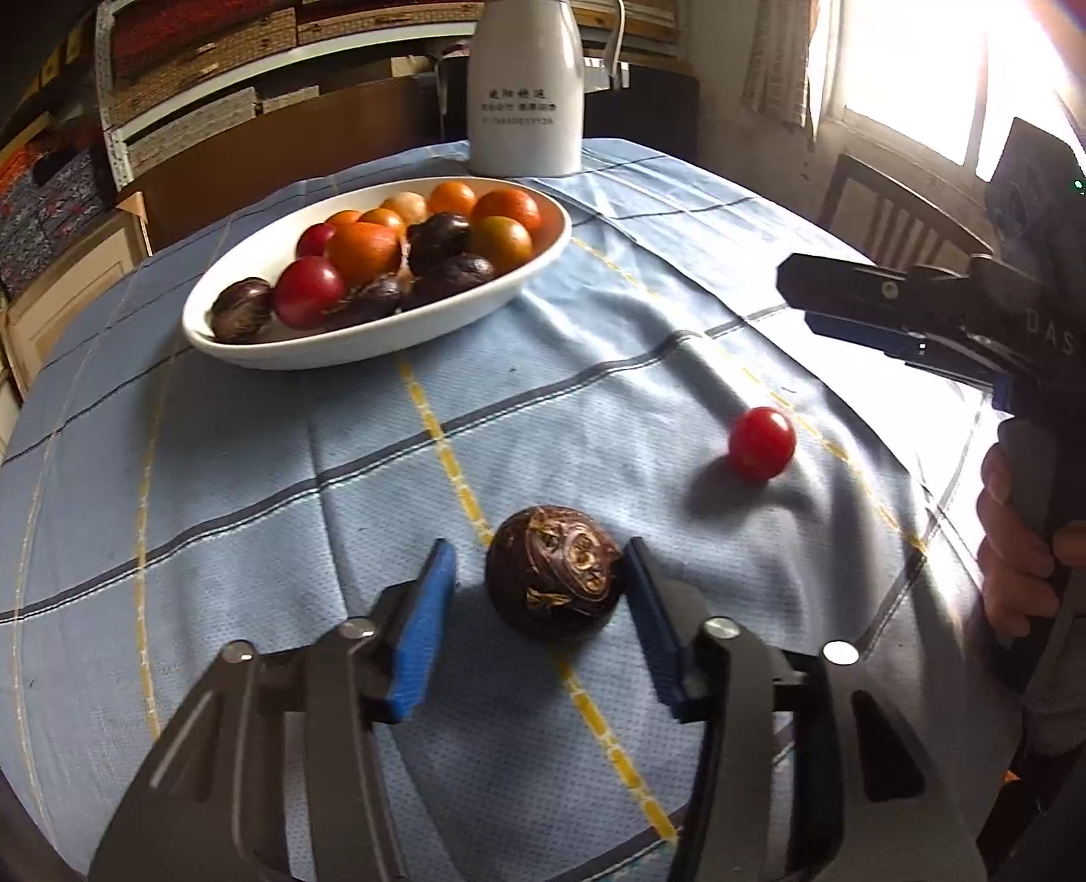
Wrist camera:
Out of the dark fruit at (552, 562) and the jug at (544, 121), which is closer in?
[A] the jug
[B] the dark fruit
B
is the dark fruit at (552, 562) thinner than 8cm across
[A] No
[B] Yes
B
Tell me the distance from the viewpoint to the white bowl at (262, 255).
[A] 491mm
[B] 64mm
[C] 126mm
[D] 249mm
D
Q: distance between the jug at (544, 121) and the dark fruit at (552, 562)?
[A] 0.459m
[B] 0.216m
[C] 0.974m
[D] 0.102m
A
